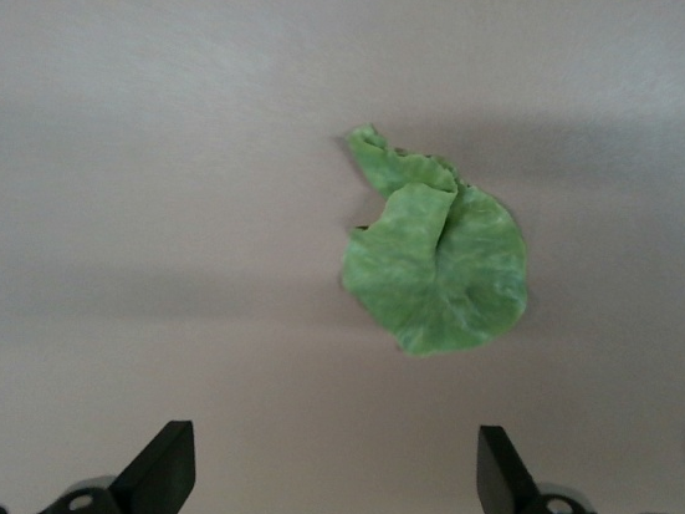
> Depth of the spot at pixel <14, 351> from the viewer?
32.5 centimeters
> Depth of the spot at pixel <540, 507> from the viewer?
10.3 centimeters
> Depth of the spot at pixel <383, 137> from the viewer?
27.4 centimeters
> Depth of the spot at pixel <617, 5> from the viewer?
24.7 centimeters
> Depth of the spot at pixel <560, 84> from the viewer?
26.0 centimeters
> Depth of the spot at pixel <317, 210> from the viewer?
28.8 centimeters
